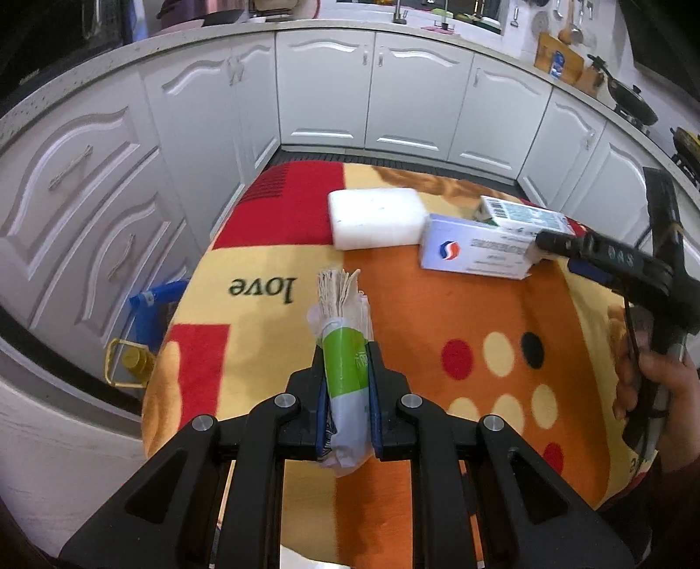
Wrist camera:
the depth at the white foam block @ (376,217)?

22.6 cm.

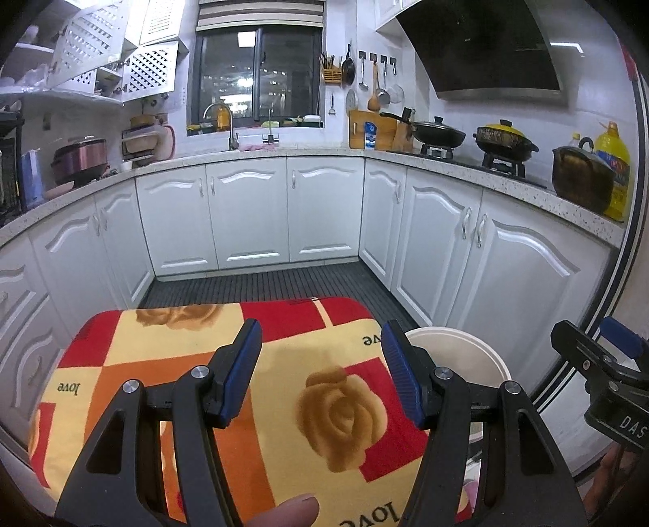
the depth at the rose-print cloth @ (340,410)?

25.8 cm.

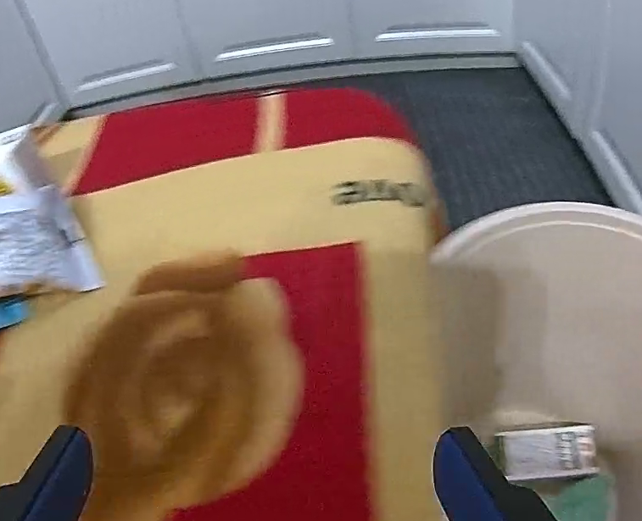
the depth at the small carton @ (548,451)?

44.0 cm.

